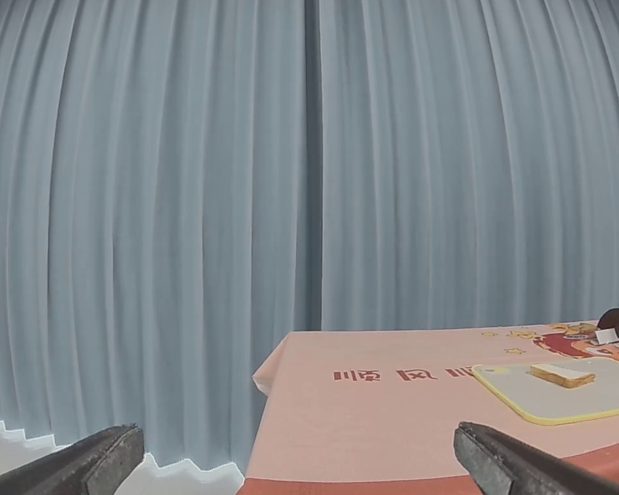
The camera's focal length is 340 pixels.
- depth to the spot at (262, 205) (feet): 4
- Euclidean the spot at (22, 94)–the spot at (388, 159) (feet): 6
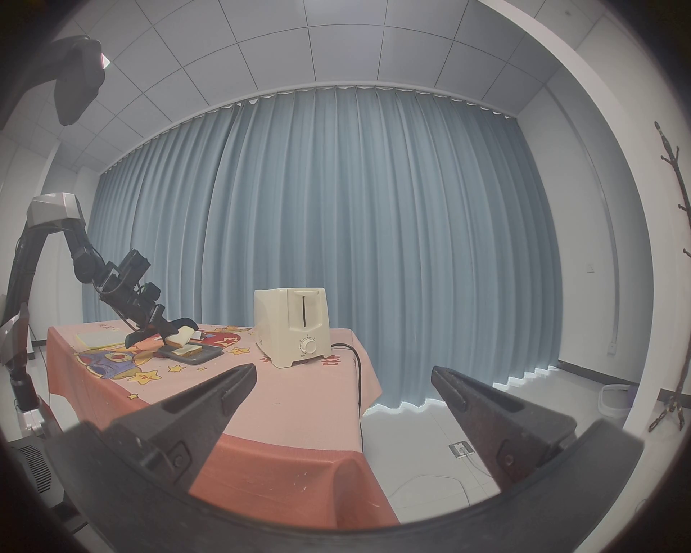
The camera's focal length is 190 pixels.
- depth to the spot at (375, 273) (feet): 4
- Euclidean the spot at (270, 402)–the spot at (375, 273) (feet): 4
